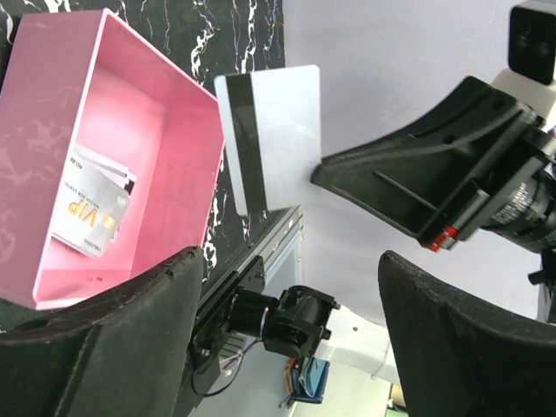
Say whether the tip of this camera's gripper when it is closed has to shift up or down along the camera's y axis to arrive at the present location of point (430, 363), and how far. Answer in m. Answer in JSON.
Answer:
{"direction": "down", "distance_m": 0.020}

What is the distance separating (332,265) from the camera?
0.812m

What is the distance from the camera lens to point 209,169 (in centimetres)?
34.4

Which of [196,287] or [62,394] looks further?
[196,287]

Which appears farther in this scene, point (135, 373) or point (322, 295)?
point (322, 295)

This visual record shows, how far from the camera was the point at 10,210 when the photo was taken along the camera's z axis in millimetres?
214

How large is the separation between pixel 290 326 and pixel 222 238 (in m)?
0.148

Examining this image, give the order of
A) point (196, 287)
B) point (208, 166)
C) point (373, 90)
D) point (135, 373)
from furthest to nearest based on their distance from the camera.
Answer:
point (373, 90)
point (208, 166)
point (196, 287)
point (135, 373)

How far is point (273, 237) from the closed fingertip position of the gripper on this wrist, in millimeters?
534

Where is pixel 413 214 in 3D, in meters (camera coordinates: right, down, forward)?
(0.088, 0.004, 0.240)

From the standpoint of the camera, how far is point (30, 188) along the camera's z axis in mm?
212

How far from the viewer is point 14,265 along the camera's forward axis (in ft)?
0.677

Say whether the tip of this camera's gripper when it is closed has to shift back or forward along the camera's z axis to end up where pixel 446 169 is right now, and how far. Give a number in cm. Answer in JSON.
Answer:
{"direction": "forward", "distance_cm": 7.9}

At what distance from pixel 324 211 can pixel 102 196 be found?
0.520 meters

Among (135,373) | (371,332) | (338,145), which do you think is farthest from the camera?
(338,145)

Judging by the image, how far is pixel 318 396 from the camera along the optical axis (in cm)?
87.7

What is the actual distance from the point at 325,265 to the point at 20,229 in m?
0.668

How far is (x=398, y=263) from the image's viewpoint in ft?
0.401

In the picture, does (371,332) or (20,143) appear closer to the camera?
(20,143)

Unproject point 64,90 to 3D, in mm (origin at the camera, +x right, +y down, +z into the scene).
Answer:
(-118, -66, 213)

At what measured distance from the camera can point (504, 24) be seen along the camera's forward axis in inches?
19.53

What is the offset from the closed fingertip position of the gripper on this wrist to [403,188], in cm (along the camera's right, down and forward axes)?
(7.4, -3.1, 8.1)

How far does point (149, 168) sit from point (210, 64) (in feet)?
0.497

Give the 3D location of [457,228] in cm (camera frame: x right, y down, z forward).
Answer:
(11.3, 1.3, 23.1)

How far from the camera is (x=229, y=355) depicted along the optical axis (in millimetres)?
574

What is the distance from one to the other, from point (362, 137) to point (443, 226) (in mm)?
438

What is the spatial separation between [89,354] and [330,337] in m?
0.436
